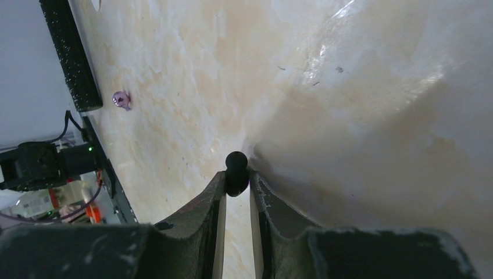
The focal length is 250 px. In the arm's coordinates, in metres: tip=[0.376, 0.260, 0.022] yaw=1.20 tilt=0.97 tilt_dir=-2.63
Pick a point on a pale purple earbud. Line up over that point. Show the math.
Pale purple earbud: at (120, 97)
Going straight down, the gripper lands at: (239, 175)
Error right in the picture ≈ -0.222 m
Error up in the picture ≈ 0.021 m
Picture right, in the arm's axes = (cos(yaw), sin(yaw)) = (cos(1.20), sin(1.20)) = (0.362, 0.932)
Picture up, in the arm's axes = (-sin(yaw), cos(yaw)) = (-0.932, 0.362)
Move = error right × picture right + error up × picture up = -0.222 × (0.362, 0.932) + 0.021 × (-0.932, 0.362) = (-0.100, -0.199) m
New position = tip + move = (0.376, 0.260) + (-0.100, -0.199) = (0.276, 0.061) m
Distance to move = √((-0.100)² + (-0.199)²) = 0.223 m
Lined up already (within 0.02 m)? 0.223 ≥ 0.02, so no
